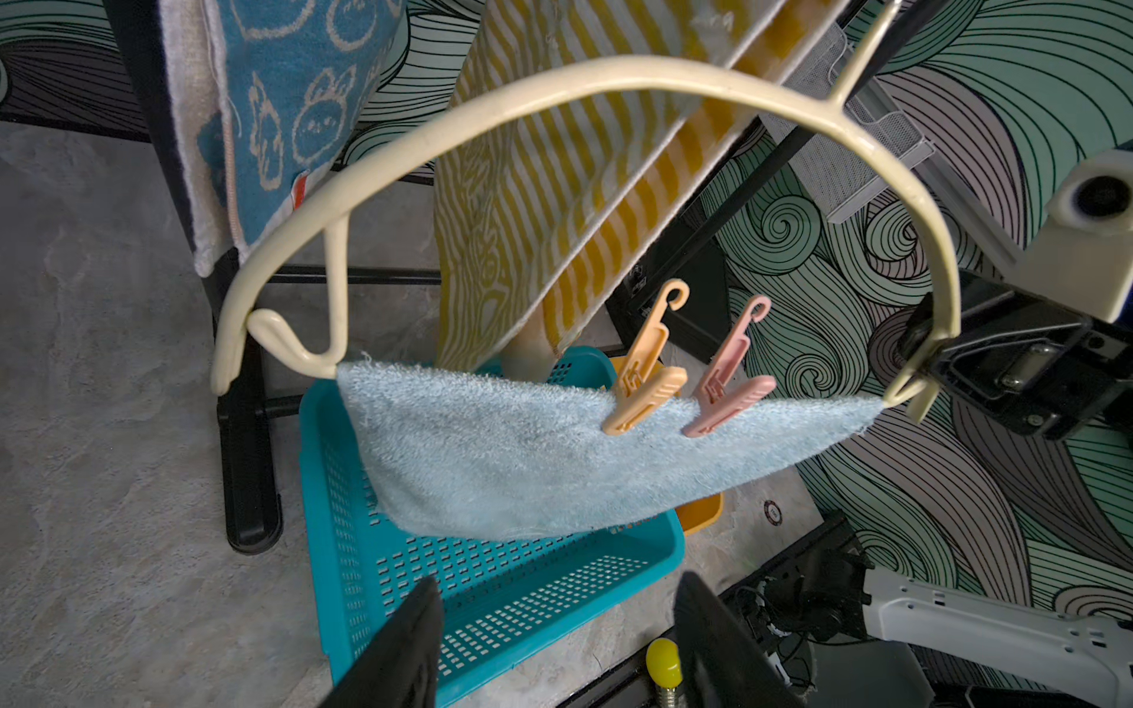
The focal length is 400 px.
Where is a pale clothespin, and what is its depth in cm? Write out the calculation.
Position in the image: (643, 392)
Endpoints: (629, 350), (686, 378)
Apparent size = √((686 − 629)² + (378 − 350)²) = 64 px
Physical size ≈ 2.9 cm
Depth = focal length × physical size / apparent size = 400 × 2.9 / 64 = 18.1 cm
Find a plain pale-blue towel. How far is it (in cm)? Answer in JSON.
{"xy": [490, 458], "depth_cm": 21.6}
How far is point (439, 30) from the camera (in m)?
0.54
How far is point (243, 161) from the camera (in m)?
0.16
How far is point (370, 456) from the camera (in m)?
0.20
